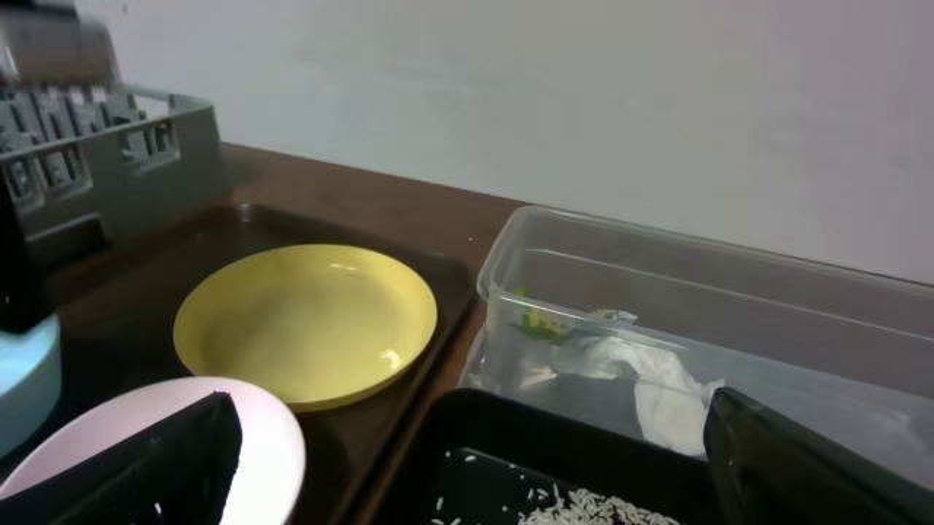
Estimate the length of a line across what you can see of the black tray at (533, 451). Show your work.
Real size ≈ 14.6 cm
Opposite edges: (406, 457), (686, 457)
Apparent size = 686 - 406 = 280 px
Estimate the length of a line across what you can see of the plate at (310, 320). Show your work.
Real size ≈ 18.1 cm
Opposite edges: (175, 328), (434, 328)
Apparent size = 434 - 175 = 259 px
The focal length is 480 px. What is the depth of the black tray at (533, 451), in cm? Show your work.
Depth = focal length × real size / apparent size = 480 × 14.6 / 280 = 25.0 cm
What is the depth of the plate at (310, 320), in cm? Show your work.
Depth = focal length × real size / apparent size = 480 × 18.1 / 259 = 33.5 cm
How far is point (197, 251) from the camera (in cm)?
44.3
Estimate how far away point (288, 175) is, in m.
0.621
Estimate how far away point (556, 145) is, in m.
0.572
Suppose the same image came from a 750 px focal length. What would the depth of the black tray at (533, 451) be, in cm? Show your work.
Depth = focal length × real size / apparent size = 750 × 14.6 / 280 = 39.1 cm
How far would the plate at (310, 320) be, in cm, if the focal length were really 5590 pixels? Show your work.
Depth = focal length × real size / apparent size = 5590 × 18.1 / 259 = 390.7 cm
